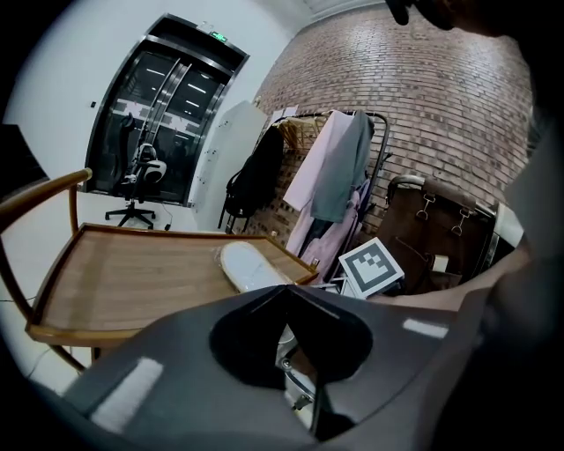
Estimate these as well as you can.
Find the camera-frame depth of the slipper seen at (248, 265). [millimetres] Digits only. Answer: 311
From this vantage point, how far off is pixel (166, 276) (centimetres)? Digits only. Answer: 20.2
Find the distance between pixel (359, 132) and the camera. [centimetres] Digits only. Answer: 43.9
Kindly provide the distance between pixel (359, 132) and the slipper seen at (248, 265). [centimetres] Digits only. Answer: 63.6
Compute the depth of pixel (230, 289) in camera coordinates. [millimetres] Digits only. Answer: 254
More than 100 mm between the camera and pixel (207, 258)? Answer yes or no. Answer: Yes
